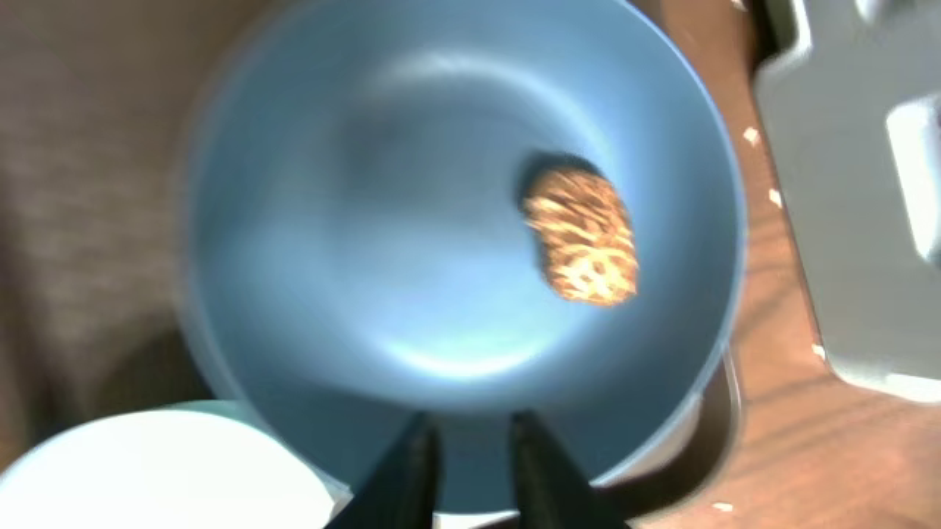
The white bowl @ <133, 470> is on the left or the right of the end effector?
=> I'd say left.
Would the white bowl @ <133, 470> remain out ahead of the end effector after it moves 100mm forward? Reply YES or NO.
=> NO.
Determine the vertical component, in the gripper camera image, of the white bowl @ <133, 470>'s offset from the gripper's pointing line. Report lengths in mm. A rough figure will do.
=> A correction of 67mm down.
